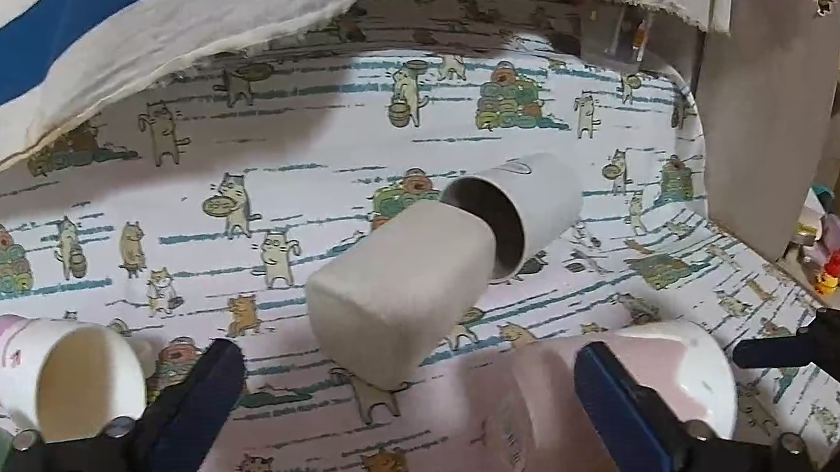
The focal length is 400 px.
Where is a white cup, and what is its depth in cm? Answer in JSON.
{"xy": [531, 197], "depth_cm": 26.6}
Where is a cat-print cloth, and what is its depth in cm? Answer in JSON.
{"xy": [180, 221], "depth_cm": 27.5}
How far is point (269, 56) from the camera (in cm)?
27.8
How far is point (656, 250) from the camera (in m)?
0.37
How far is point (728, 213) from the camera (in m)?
0.39
